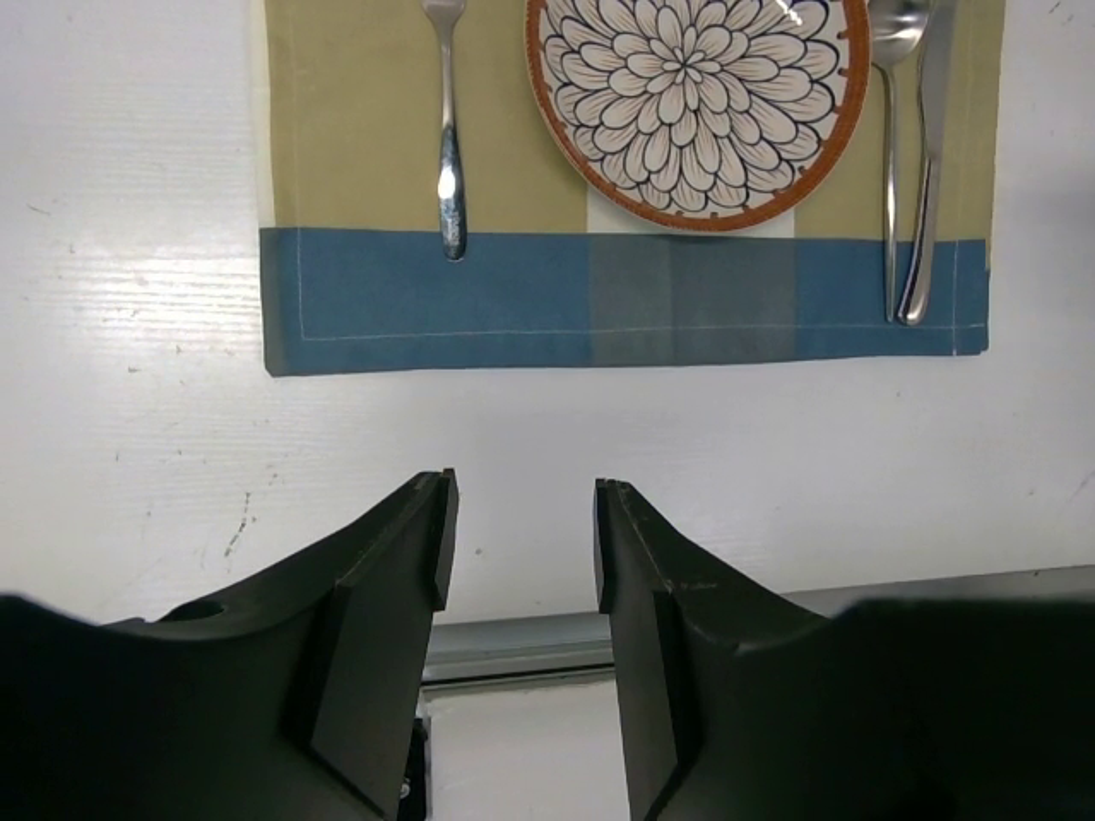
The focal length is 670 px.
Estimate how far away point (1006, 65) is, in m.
0.45
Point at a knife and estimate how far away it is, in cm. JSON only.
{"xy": [941, 24], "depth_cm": 43.3}
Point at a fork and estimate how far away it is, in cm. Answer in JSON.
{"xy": [454, 209], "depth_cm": 38.6}
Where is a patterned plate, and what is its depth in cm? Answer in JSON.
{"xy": [705, 112], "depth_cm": 40.5}
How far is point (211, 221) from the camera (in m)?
0.36
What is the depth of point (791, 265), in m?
0.43
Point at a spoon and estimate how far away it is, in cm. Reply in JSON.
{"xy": [907, 29], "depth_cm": 42.8}
